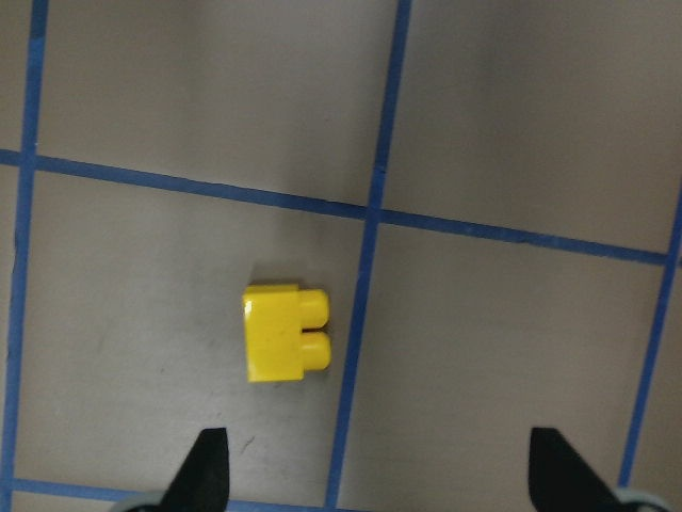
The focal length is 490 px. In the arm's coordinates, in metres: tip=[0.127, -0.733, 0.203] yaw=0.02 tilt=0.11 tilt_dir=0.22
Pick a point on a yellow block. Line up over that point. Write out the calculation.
Yellow block: pixel (280, 312)
Spot straight below the gripper: (333, 310)
Offset right in the image ≈ -0.037 m
Offset up in the image ≈ 0.008 m
Image right, in the arm's axes = (cos(yaw), sin(yaw)) = (cos(0.02), sin(0.02)) = (1.000, 0.020)
Image up, in the arm's axes = (-sin(yaw), cos(yaw)) = (-0.020, 1.000)
Move = offset right · image right + offset up · image up = -0.037 · (1.000, 0.020) + 0.008 · (-0.020, 1.000) = (-0.037, 0.007) m
Goal = tip + move = (0.127, -0.733) + (-0.037, 0.007) = (0.090, -0.726) m
Distance to move = √((-0.037)² + 0.007²) = 0.038 m
Lined up to begin with (within 0.02 m)? 0.038 ≥ 0.02, so no
